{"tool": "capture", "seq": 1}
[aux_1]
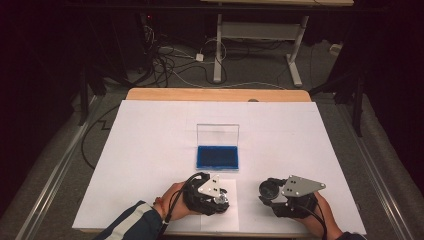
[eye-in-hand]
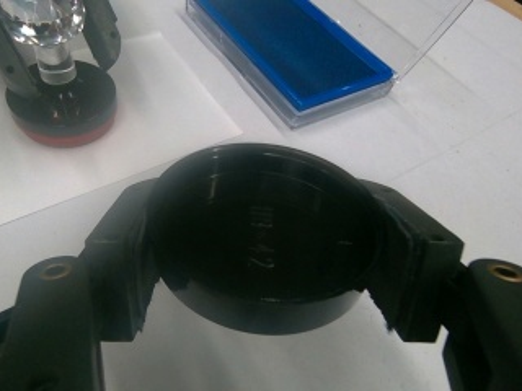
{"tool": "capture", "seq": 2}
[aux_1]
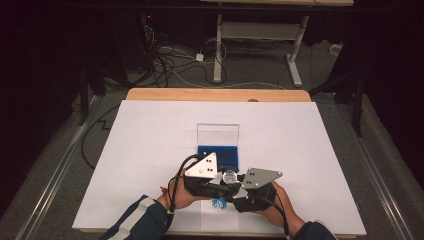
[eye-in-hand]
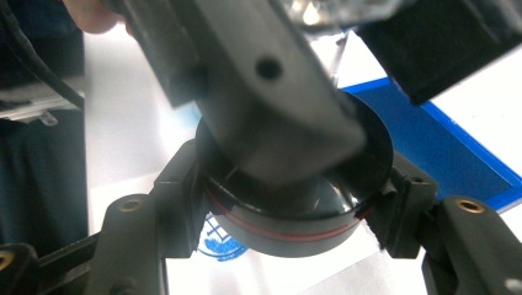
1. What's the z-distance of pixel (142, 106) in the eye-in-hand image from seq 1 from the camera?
Roughly 199 mm.
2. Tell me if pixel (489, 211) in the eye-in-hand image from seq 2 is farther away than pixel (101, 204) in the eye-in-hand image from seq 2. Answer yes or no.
no
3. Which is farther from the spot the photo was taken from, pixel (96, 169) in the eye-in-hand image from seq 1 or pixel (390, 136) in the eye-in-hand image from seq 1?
Pixel (390, 136) in the eye-in-hand image from seq 1 is the more distant one.
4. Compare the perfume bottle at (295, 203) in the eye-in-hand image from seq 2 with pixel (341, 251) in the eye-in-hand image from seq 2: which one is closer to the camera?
It's the perfume bottle at (295, 203) in the eye-in-hand image from seq 2.
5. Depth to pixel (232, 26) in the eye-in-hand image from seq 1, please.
It's roughly 238 mm from the lens.
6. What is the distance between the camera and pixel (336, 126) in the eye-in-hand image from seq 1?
The camera is 225 mm from pixel (336, 126) in the eye-in-hand image from seq 1.
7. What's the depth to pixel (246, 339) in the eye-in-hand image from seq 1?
141 mm.
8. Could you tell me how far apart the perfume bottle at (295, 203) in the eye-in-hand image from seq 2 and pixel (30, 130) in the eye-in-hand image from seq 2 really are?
approx 291 mm
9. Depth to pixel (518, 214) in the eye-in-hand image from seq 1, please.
Pixel (518, 214) in the eye-in-hand image from seq 1 sits about 215 mm away.
